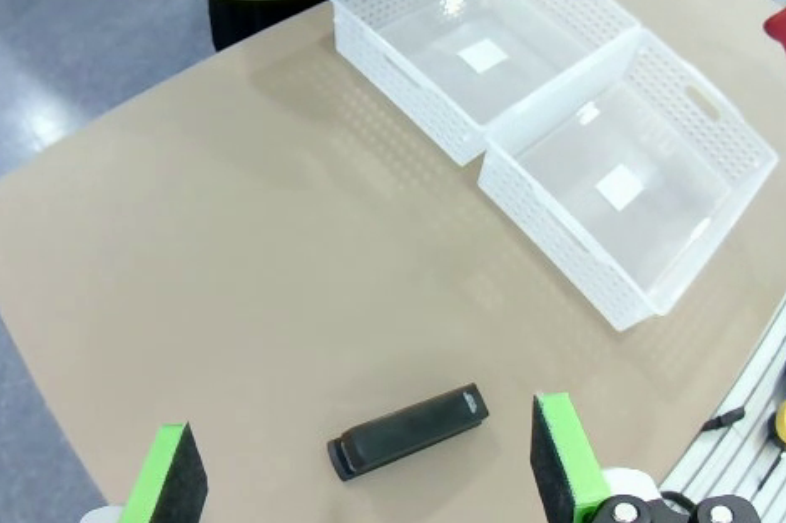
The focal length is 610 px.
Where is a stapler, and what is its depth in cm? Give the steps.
Pixel: (408, 430)
Edge pixels: (331, 461), (481, 401)
Size in pixels = sqrt((481 - 331)**2 + (461 - 401)**2) = 162 px
True size ~ 12.0 cm
Distance from the camera = focal length * true size / size in pixels = 610 * 12.0 / 162 = 45.2 cm
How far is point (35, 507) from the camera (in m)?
1.220
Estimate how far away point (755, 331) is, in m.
0.506
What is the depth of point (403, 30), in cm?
64.5
